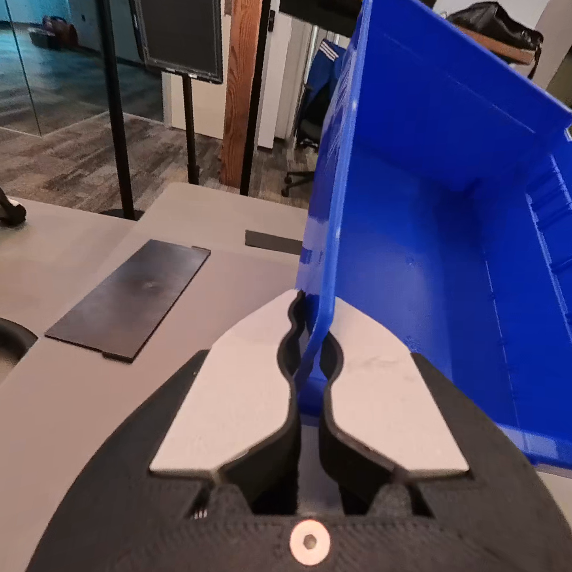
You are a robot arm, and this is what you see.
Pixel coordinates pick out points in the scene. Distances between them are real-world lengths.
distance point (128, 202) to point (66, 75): 395 centimetres
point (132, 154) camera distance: 290 centimetres
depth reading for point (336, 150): 16 centimetres
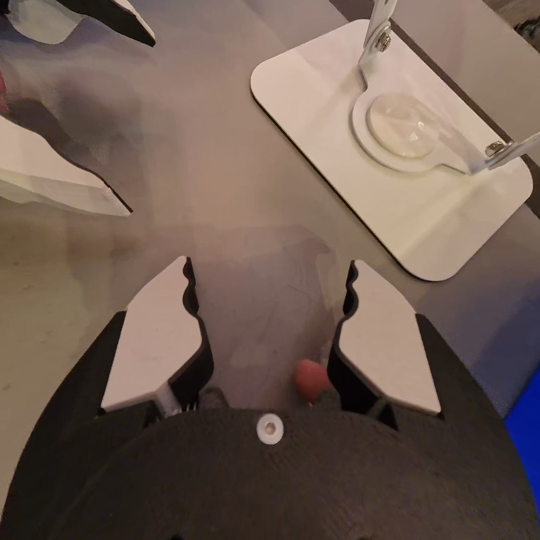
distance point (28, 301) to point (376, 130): 26 centimetres
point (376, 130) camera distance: 18 centimetres
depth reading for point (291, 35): 21 centimetres
